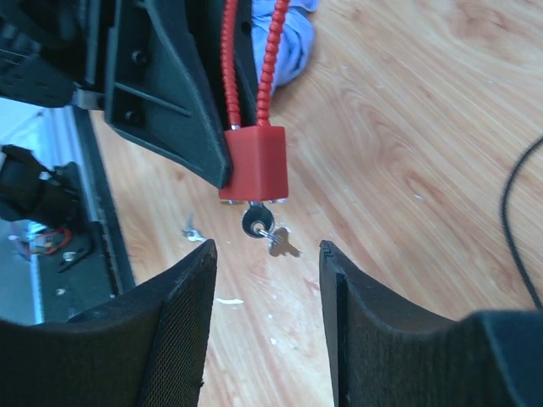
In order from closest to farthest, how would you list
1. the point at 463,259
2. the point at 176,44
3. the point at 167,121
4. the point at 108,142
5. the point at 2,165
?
the point at 176,44, the point at 167,121, the point at 463,259, the point at 2,165, the point at 108,142

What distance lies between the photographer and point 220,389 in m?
0.389

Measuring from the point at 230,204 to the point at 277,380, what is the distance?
8.63 inches

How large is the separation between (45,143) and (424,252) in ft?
2.344

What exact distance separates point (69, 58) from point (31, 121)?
630 millimetres

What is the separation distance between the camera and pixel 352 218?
0.407m

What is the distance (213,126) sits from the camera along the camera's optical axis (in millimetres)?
156

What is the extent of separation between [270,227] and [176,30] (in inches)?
3.82

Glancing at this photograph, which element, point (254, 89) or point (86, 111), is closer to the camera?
point (254, 89)

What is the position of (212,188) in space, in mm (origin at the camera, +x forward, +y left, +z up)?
(506, 81, 20)

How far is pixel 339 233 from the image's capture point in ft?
1.333

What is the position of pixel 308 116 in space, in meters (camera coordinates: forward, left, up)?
(0.491, -0.050, 0.117)

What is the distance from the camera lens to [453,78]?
42.7 cm

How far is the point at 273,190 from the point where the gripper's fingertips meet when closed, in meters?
0.024

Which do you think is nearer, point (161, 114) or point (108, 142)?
point (161, 114)

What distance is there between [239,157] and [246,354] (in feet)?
0.986

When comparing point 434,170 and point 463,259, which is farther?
point 434,170

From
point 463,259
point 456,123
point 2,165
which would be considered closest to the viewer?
point 463,259

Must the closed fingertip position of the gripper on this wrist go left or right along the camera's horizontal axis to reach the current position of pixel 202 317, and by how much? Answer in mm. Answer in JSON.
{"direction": "left", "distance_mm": 22}

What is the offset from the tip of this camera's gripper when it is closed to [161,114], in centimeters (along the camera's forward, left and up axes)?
(3.3, 5.4, 6.3)

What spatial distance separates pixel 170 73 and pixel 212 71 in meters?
0.025

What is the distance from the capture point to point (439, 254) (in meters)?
0.355

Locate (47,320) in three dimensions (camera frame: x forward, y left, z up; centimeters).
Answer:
(52.1, 31.4, -16.5)

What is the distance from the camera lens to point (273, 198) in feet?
0.497

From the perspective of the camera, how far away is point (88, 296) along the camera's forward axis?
512 mm

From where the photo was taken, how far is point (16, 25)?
229 mm

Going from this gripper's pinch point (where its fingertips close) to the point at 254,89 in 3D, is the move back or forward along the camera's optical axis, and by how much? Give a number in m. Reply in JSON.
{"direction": "forward", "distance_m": 0.028}
